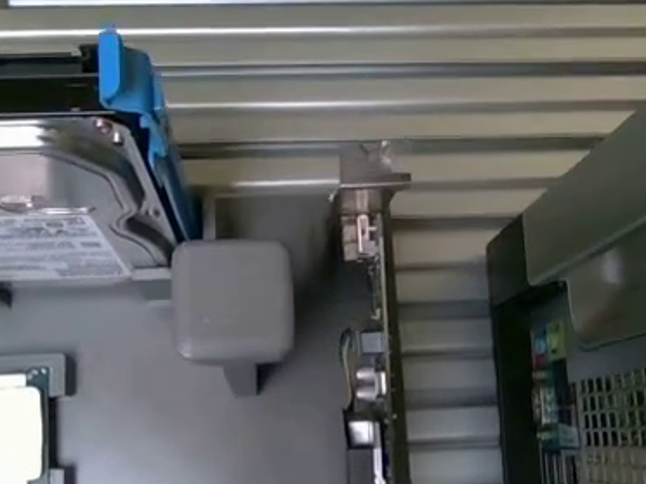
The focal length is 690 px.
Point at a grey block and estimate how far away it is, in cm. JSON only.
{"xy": [235, 304], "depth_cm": 15.9}
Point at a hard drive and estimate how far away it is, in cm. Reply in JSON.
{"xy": [0, 198], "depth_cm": 19.2}
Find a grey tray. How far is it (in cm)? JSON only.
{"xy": [139, 469], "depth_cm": 28.7}
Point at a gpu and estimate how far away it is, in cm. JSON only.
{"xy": [370, 469], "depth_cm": 21.8}
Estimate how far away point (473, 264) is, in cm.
31.3
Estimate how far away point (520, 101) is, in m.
0.331
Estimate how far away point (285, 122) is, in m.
0.324
